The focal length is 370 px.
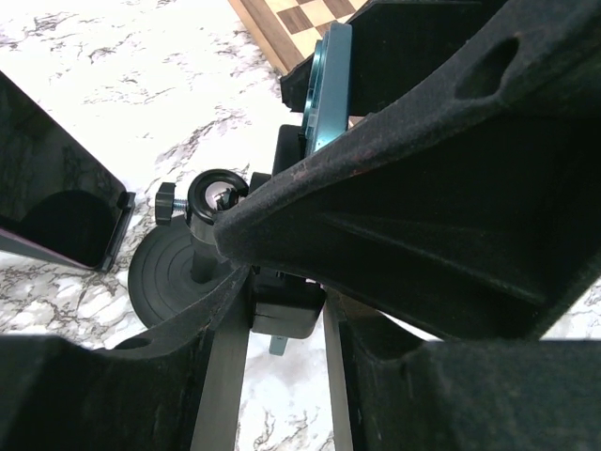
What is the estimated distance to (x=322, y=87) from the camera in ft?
0.309

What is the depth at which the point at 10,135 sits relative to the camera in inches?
7.55

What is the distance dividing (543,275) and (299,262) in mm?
55

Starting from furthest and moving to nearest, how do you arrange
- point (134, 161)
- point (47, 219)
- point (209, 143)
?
point (209, 143) > point (134, 161) > point (47, 219)

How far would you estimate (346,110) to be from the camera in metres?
0.089

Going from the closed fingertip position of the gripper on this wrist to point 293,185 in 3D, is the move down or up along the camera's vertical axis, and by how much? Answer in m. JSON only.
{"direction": "up", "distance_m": 0.028}

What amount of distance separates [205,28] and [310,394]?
379 millimetres

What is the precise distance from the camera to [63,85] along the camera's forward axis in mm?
335

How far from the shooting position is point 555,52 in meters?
0.038

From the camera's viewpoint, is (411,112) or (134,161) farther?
(134,161)

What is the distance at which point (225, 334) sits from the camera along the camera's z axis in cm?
9.5

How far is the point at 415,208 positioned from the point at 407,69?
8.0cm

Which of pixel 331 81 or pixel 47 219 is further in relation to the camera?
pixel 47 219

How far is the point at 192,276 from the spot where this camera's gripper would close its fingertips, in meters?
0.169

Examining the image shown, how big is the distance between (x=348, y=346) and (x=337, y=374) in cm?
1.0

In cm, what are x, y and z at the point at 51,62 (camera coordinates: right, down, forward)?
(-23.4, -15.6, 33.8)

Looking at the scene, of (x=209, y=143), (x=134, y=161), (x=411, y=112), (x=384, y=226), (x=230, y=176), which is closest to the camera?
(x=411, y=112)

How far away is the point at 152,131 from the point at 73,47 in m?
0.113

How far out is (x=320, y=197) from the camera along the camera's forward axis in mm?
78

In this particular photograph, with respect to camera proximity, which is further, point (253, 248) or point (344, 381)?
point (253, 248)

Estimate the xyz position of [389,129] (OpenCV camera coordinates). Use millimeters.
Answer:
(14, -17, 61)

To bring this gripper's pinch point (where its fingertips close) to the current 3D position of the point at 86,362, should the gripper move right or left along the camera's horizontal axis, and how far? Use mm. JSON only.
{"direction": "left", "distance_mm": 18}

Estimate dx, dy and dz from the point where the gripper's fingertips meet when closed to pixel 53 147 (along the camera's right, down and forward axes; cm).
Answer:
(-14.5, -6.8, 7.1)

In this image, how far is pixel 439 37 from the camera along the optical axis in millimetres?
123

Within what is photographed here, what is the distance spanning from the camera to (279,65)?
379mm

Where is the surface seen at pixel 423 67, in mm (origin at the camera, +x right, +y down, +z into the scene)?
(43, -58, 131)

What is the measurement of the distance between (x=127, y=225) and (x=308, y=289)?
0.242 meters
